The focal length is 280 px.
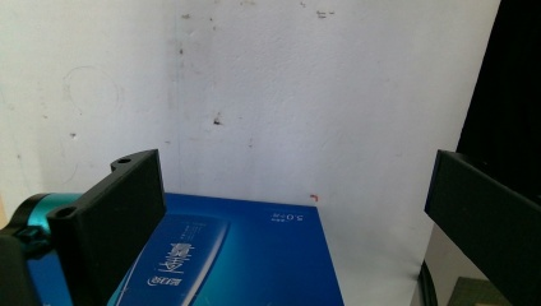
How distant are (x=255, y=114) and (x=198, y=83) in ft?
0.213

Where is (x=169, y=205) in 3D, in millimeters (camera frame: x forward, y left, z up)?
(285, 105, -54)

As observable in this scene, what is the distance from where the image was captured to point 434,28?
261mm

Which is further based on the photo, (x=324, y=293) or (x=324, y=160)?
(x=324, y=160)

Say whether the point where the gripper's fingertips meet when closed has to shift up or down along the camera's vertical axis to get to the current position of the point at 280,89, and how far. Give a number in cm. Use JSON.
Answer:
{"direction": "up", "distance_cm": 7.1}

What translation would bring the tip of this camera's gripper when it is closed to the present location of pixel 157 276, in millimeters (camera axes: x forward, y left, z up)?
(82, 90, -80)

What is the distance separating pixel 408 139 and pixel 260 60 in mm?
176

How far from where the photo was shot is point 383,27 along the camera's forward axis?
0.857ft

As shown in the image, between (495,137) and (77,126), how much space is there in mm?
496

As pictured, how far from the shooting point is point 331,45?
266mm

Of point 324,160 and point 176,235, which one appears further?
point 324,160

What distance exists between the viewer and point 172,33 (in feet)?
0.863

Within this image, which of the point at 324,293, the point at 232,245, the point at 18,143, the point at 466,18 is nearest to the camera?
the point at 324,293

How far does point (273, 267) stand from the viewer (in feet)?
0.707

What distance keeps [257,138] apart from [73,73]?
19.5 centimetres

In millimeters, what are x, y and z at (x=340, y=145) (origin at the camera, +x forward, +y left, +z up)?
(297, -74, 8)

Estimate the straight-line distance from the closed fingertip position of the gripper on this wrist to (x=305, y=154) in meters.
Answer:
0.188

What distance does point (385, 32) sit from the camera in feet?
0.861

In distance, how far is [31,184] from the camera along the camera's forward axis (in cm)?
31.2

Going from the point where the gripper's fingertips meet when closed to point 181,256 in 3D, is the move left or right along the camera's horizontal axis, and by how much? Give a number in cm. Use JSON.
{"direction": "left", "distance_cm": 7.9}

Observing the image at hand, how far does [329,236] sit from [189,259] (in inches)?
7.07

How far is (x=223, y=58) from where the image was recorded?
0.270 metres

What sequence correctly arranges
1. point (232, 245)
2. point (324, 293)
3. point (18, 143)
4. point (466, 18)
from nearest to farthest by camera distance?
point (324, 293) < point (232, 245) < point (466, 18) < point (18, 143)

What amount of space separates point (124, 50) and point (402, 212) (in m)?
0.345

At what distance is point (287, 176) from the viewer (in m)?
0.308

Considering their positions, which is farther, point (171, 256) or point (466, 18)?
point (466, 18)

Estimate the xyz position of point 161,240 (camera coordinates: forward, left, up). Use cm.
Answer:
(23.0, 9.1, -7.3)
